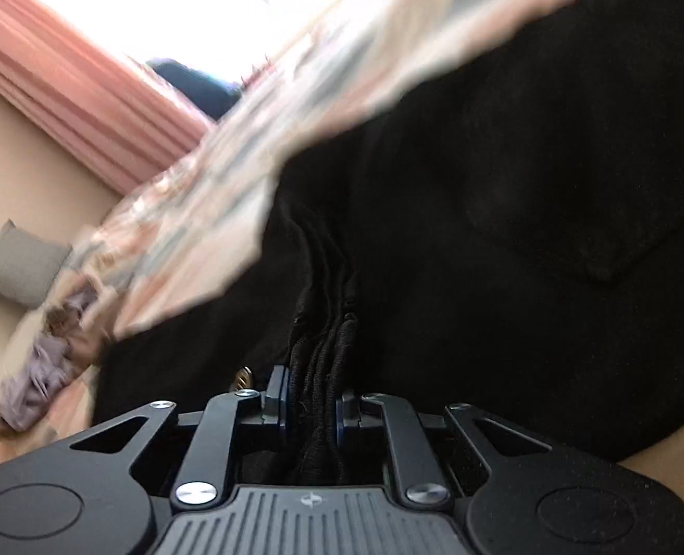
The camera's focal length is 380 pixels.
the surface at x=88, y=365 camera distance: 0.651 metres
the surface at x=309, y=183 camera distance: 0.181 metres
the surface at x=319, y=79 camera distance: 0.553 metres
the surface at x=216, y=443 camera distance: 0.067 metres
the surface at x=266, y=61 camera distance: 2.292 metres
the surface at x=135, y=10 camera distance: 1.957 metres
